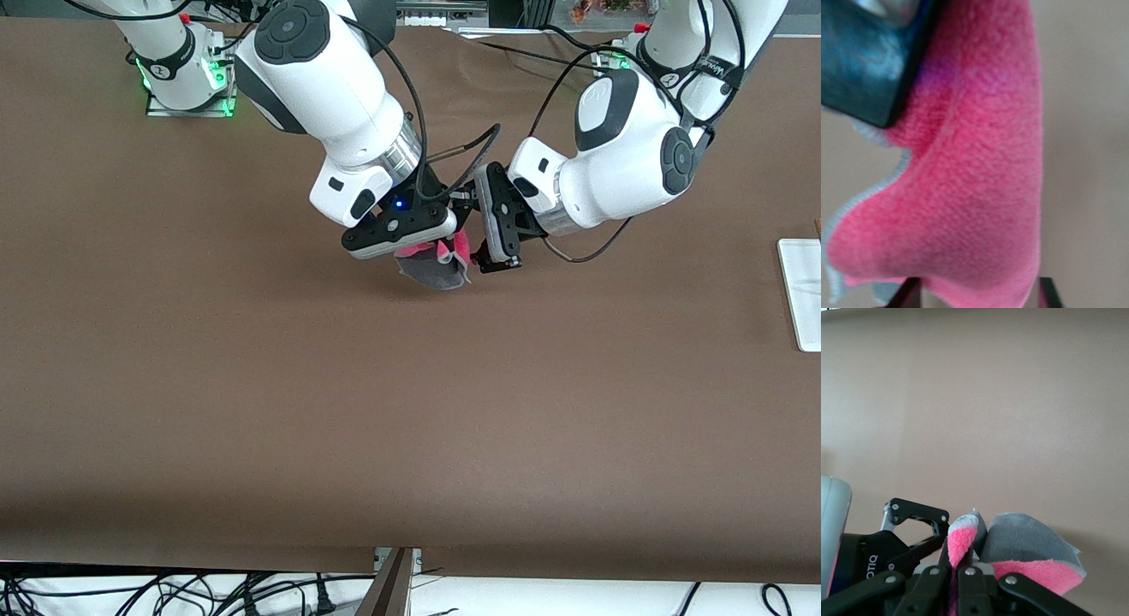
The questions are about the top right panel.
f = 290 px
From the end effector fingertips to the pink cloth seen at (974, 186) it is 104 millimeters.
